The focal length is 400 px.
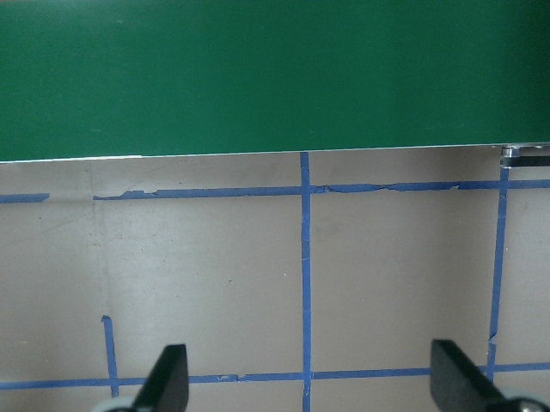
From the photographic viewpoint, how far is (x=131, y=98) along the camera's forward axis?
38.1 centimetres

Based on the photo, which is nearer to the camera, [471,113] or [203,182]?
[471,113]

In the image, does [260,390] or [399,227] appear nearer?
[399,227]

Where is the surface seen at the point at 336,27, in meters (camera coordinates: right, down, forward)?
(0.056, -0.168, 0.376)

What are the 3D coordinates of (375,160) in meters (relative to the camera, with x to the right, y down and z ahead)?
(0.115, -0.054, 0.469)

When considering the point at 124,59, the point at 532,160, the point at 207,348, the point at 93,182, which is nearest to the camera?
the point at 124,59

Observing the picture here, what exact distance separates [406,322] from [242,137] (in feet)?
1.023

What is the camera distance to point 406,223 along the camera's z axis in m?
0.483

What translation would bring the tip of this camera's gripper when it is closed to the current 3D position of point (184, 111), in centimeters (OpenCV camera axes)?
(-10.0, -14.9, 22.3)

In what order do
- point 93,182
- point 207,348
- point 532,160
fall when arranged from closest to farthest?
1. point 532,160
2. point 93,182
3. point 207,348

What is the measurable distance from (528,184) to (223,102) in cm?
37.2

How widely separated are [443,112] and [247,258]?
269 millimetres

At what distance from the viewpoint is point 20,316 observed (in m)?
0.491

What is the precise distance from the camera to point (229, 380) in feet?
1.678

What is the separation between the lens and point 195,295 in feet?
1.614

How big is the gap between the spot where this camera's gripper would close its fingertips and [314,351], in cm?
37.1

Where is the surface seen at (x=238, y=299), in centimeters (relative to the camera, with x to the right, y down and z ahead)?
(-4.7, 11.5, 49.4)

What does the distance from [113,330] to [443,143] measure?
1.437 feet

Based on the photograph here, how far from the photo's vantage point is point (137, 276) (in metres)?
0.486

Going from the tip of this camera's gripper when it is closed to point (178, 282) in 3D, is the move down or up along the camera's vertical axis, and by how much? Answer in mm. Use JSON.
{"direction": "down", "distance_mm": 36}

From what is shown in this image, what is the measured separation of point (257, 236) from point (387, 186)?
16.6 centimetres

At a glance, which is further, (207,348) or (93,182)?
(207,348)

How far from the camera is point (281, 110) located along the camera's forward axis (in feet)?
1.263

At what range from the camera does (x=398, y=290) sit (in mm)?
497

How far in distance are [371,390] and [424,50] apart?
1.355 feet

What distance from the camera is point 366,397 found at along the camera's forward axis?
51.9cm

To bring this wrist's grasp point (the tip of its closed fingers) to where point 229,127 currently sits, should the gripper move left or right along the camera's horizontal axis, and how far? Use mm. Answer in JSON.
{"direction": "left", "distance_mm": 57}
